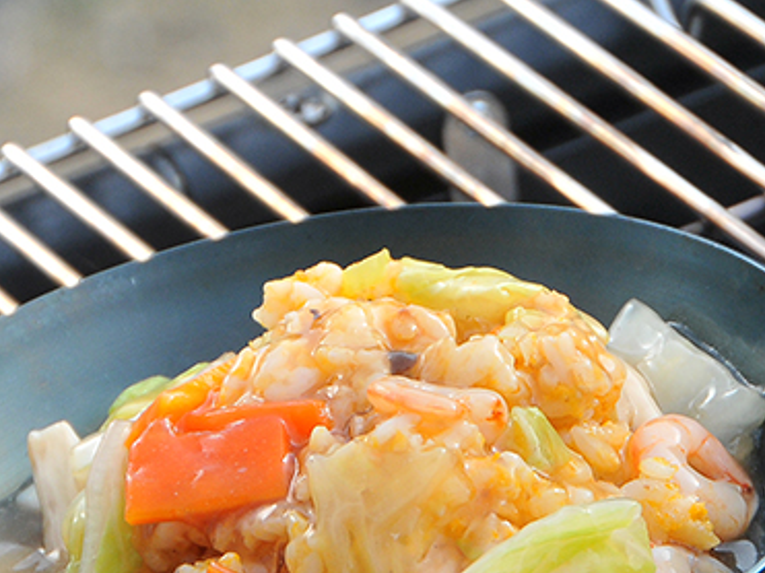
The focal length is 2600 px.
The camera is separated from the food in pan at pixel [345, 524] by 0.43 m.
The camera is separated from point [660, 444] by 0.46 m.
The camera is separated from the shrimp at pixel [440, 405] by 0.44 m.
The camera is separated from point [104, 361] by 0.51 m.
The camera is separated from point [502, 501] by 0.44 m.
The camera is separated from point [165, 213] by 0.61 m.
